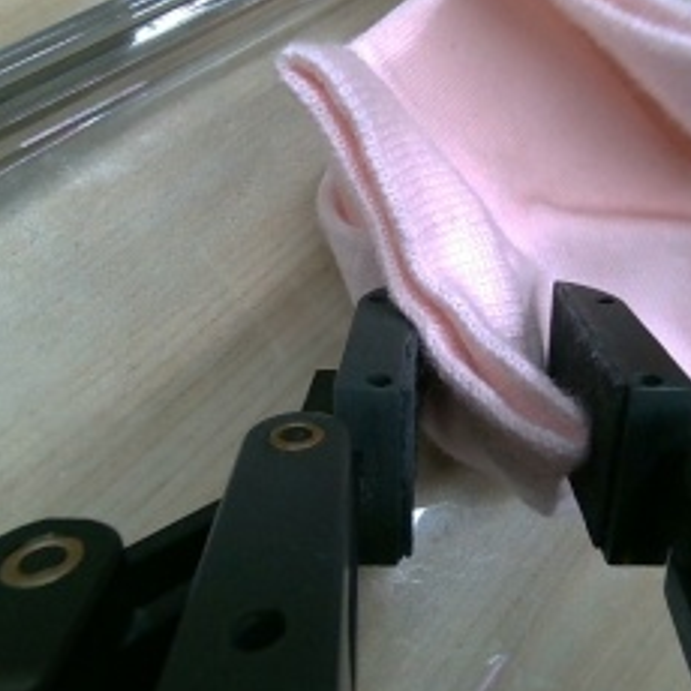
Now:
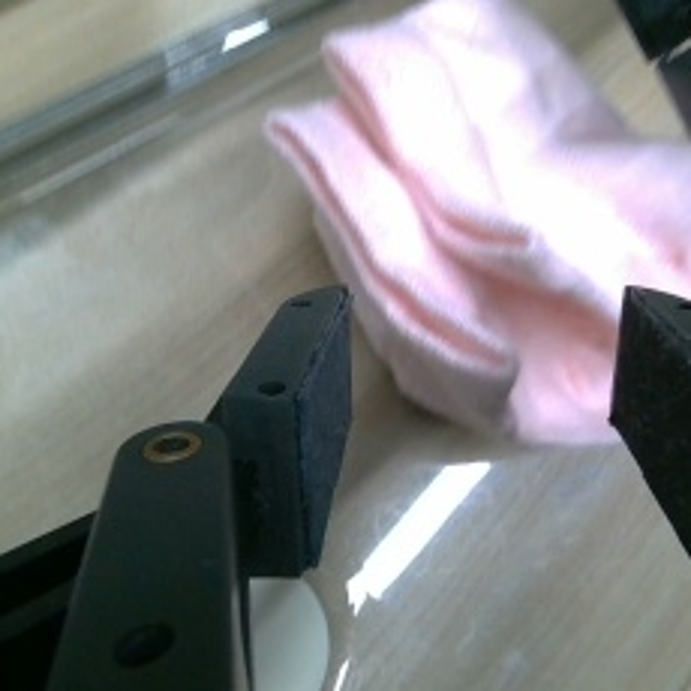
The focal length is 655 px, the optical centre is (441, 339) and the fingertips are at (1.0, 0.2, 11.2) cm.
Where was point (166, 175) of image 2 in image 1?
[122, 159]
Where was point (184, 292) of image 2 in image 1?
[148, 310]
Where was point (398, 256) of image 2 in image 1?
[439, 266]
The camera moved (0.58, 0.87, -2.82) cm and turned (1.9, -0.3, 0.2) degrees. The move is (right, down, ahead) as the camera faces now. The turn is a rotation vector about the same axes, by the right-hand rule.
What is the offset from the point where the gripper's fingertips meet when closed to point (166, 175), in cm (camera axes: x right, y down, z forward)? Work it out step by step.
In image 1: (122, 159)
Lens distortion: small
Corrected for the turn = (122, 159) rotated by (-1.9, 0.3, -0.2) degrees = (128, 184)
Parallax in x = 128 - 166 = -38 px
Pixels from centre = 128 - 441 = -313 px
Depth = (focal length × move right - pixels from centre × move ahead) / parallax = (655 × 0.58 - (-313) × (-2.82)) / (-38) = (379.9 - 882.66) / (-38) = -502.76 / (-38) = 13.2 cm
Right of the camera = (x - centre x) × depth / focal length = (166 - 441) × 13.2 / 655 = -5.5 cm
Down from the camera = (y - centre y) × depth / focal length = (175 - 339) × 13.2 / 655 = -3.3 cm
From the fingertips = (right, down, depth) - fingertips = (-5.5, -3.3, 13.2) - (1.0, 0.2, 11.2) = (-6.5, -3.5, 2.0) cm
Between the fingers? no
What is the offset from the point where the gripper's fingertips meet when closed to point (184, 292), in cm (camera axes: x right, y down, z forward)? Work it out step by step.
In image 1: (148, 310)
Lens distortion: small
Corrected for the turn = (148, 310) rotated by (-1.9, 0.3, -0.2) degrees = (152, 333)
Parallax in y = 333 - 292 = 41 px
Pixels from centre = 333 - 339 = -6 px
Depth = (focal length × move down - pixels from centre × move ahead) / parallax = (655 × 0.87 - (-6) × (-2.82)) / 41 = (569.85 - 16.92) / 41 = 552.93 / 41 = 13.5 cm
Right of the camera = (x - centre x) × depth / focal length = (184 - 441) × 13.5 / 655 = -5.3 cm
Down from the camera = (y - centre y) × depth / focal length = (292 - 339) × 13.5 / 655 = -1.0 cm
From the fingertips = (right, down, depth) - fingertips = (-5.3, -1.0, 13.5) - (1.0, 0.2, 11.2) = (-6.3, -1.2, 2.3) cm
Between the fingers? no
